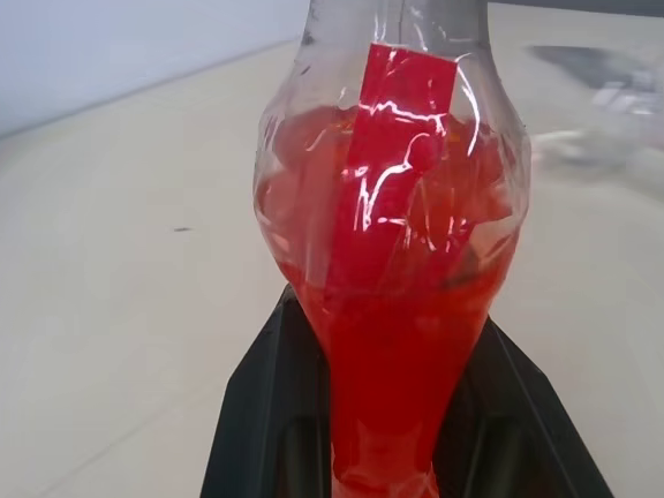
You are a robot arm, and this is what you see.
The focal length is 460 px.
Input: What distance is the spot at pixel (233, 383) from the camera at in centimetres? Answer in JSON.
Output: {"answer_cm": 6.3}
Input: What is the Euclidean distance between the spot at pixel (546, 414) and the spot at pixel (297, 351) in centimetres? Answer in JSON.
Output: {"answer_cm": 3.5}
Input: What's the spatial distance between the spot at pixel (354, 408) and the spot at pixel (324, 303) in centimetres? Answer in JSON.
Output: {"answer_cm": 1.6}
